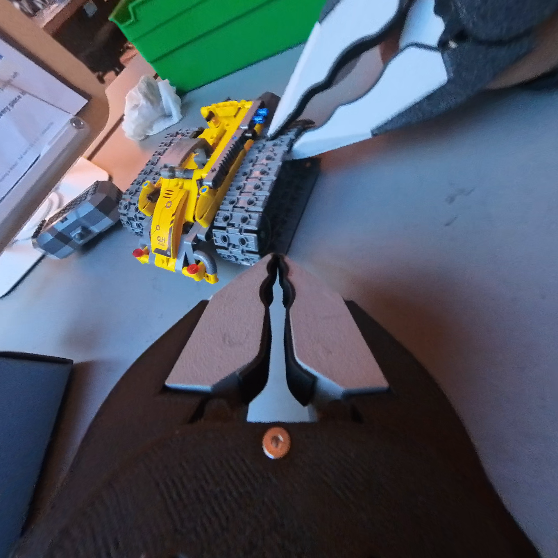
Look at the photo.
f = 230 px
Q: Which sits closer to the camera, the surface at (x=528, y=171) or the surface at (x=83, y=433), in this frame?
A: the surface at (x=528, y=171)
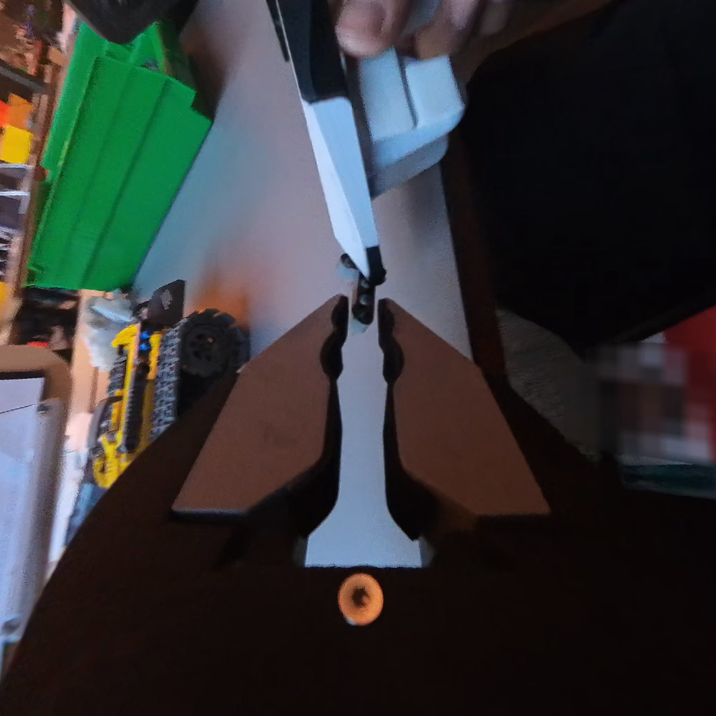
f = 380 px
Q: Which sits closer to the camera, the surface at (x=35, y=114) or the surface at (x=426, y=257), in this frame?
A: the surface at (x=426, y=257)
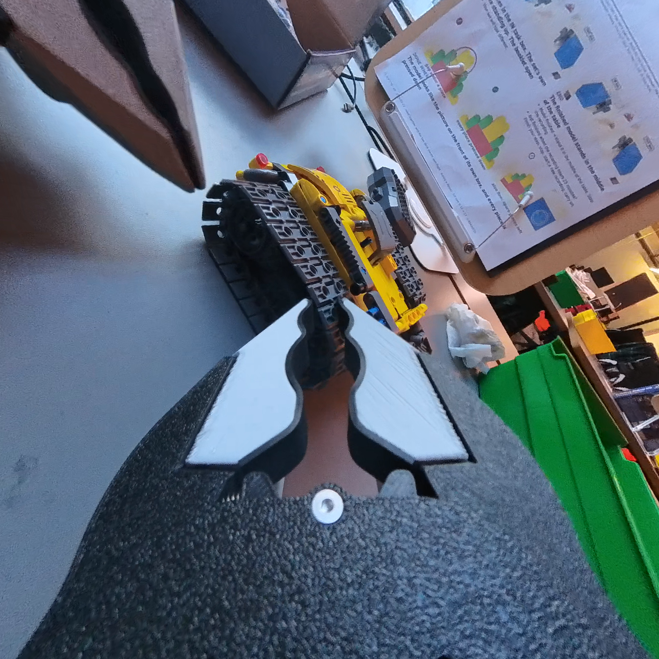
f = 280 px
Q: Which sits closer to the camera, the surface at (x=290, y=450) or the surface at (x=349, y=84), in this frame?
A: the surface at (x=290, y=450)
